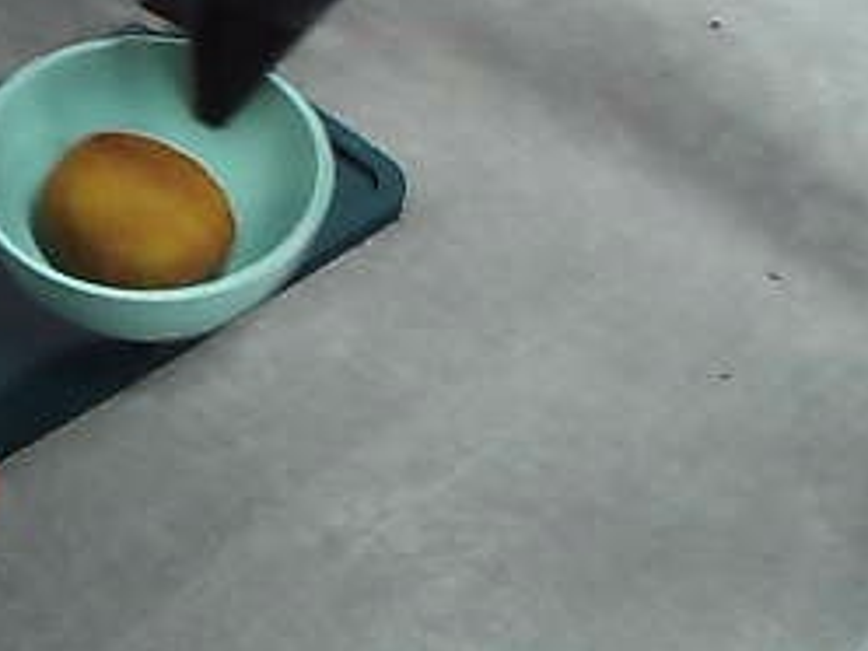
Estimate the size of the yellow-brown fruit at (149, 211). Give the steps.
True size: about 7.0 cm
Edge pixels: (36, 211), (232, 211)
Size in the image = 232 - 36 = 196 px
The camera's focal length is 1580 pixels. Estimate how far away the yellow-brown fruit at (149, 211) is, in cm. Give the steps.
Distance from the camera = focal length * true size / size in the image = 1580 * 7.0 / 196 = 56.4 cm
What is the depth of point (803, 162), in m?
0.750
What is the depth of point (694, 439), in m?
0.600
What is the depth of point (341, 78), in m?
0.736
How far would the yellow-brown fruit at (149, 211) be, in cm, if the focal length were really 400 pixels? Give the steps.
Distance from the camera = focal length * true size / size in the image = 400 * 7.0 / 196 = 14.3 cm
